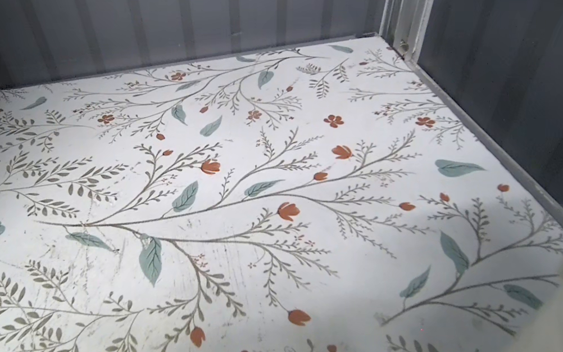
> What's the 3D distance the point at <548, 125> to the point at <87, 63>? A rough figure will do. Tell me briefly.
Straight line: 0.46 meters.
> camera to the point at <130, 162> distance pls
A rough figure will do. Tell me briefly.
Approximately 0.30 meters.
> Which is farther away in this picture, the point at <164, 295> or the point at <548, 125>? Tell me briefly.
The point at <548, 125> is more distant.
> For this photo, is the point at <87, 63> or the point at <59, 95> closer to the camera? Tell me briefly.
That would be the point at <59, 95>.
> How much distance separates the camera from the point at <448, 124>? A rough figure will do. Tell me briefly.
Around 0.34 meters.
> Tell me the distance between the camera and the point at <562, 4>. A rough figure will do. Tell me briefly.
I'd say 0.31 meters.
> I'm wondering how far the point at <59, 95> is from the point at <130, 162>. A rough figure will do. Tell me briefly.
Estimated: 0.15 meters.
